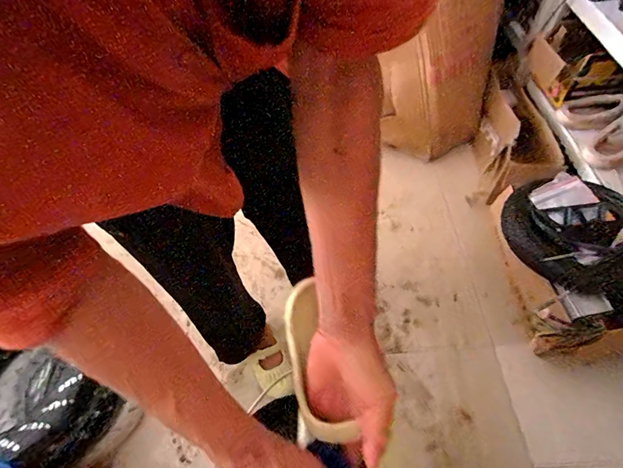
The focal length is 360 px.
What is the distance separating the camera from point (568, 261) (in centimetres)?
90.6

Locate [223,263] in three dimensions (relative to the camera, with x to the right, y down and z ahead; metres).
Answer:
(-0.172, 0.058, 0.708)

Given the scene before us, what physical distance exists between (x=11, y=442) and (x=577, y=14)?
1861 millimetres

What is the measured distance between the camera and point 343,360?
318mm

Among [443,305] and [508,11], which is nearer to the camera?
[443,305]

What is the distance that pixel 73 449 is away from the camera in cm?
80.6

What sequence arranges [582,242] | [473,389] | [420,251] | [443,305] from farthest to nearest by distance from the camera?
[420,251]
[443,305]
[473,389]
[582,242]

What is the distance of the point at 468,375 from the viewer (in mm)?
1034

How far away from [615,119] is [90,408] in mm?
1560

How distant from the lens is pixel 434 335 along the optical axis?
1.112 m

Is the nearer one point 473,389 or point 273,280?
point 473,389

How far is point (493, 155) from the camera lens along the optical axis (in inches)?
50.39

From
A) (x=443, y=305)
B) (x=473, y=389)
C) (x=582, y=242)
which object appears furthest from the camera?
(x=443, y=305)

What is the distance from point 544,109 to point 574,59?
15.7cm

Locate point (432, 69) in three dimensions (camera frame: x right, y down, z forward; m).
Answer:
(0.430, -0.584, 1.306)

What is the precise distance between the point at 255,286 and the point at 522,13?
4.399ft

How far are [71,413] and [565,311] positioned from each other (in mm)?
1155

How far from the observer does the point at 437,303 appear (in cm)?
115.2

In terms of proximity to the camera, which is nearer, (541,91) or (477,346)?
(477,346)

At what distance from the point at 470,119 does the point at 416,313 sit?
2.490ft

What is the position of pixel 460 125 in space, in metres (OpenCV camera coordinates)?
(0.565, -0.410, 1.396)

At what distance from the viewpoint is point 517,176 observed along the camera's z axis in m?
1.132

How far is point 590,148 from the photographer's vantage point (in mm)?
1108
